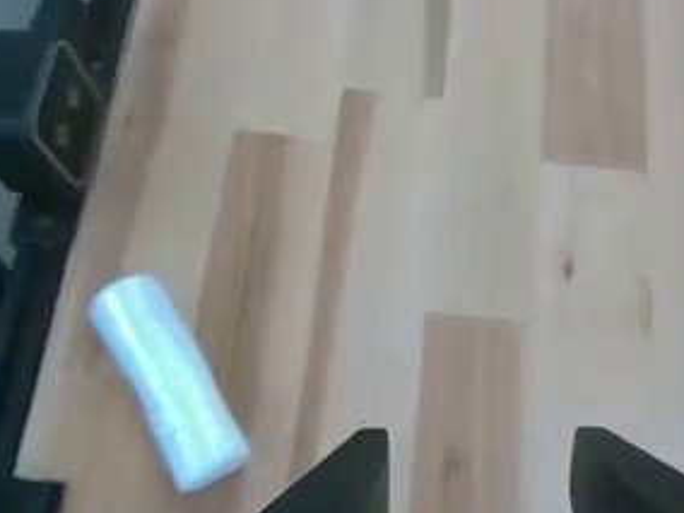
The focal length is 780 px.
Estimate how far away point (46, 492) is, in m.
0.269
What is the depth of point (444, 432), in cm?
28.8
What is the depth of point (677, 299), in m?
0.312
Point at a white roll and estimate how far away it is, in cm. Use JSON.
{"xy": [169, 376], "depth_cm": 26.9}
